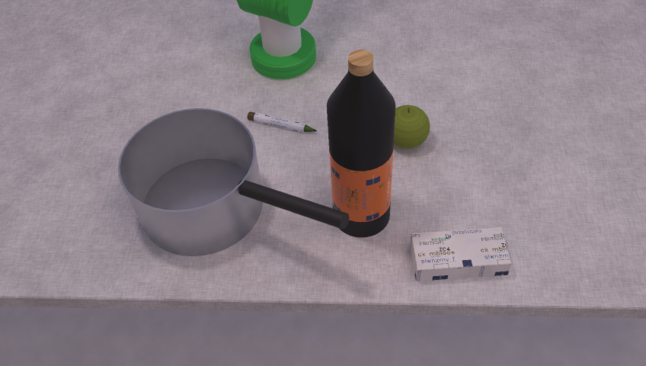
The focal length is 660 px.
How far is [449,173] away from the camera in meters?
1.06

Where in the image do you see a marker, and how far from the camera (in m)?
(279, 122), 1.135 m

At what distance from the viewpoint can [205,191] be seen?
1060mm

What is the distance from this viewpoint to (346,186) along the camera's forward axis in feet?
2.98

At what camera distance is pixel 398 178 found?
3.486 ft

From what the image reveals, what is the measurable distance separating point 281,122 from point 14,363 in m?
0.94

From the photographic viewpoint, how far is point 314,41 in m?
1.24

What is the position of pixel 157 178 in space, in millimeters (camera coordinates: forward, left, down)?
(1078, 271, -7)

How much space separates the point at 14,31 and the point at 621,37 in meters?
1.21

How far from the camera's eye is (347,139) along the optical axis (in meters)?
0.83

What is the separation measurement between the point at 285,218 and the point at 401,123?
23.8 centimetres

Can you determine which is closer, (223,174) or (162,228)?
(162,228)

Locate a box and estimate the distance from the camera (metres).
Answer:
(459,254), 0.929 metres

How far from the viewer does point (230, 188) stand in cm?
106.0

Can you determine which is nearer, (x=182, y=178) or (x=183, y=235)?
(x=183, y=235)

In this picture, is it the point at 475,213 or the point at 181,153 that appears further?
the point at 181,153

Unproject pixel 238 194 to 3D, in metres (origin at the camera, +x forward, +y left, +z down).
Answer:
(0.927, 0.119, 0.017)

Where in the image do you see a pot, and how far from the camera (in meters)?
(200, 175), 1.080 meters

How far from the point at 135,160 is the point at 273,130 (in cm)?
24.7

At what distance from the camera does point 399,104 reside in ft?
3.83

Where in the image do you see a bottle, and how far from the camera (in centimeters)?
(361,146), 83.6 centimeters
